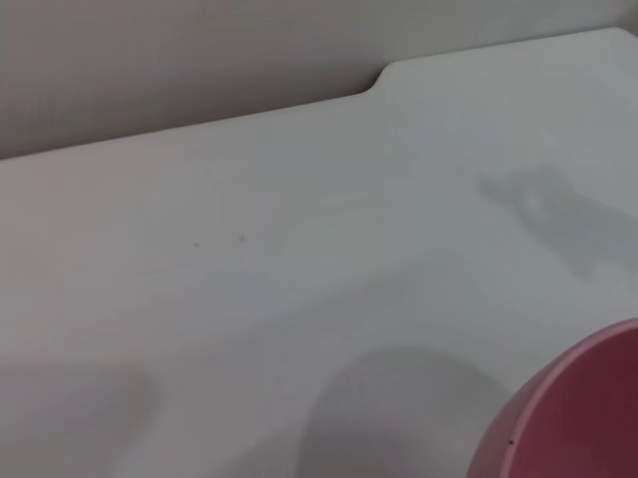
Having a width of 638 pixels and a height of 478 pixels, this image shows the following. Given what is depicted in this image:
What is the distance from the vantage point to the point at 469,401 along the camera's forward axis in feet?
0.975

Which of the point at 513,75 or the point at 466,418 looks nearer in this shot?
the point at 466,418

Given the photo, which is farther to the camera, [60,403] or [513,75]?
[513,75]

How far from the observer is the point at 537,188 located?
0.424 m

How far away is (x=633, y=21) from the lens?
67.2 cm

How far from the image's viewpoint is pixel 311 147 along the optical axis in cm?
37.3

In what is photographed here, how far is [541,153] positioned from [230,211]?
256 mm

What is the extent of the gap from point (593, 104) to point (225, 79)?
1.102 feet

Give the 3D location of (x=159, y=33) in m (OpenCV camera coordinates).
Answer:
(-0.079, -0.108, 0.317)

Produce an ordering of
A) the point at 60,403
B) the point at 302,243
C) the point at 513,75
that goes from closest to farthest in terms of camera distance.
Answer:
the point at 60,403 < the point at 302,243 < the point at 513,75

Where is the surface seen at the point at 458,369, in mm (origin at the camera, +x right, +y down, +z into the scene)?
(73, 65, 306)

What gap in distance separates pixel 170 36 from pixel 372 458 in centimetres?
23.3

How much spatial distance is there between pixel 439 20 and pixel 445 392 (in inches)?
11.31

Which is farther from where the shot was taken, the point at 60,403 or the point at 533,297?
the point at 533,297

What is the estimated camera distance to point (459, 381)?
11.89 inches

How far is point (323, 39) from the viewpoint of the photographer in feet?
1.293

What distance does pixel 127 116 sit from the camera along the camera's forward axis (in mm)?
351

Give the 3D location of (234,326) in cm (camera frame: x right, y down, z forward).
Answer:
(-3.6, 3.9, 27.9)

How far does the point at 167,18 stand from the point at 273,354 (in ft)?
0.584

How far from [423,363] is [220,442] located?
0.110 m

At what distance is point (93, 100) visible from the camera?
12.90 inches

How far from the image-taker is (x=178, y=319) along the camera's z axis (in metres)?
0.272

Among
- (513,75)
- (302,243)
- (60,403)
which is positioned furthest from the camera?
(513,75)
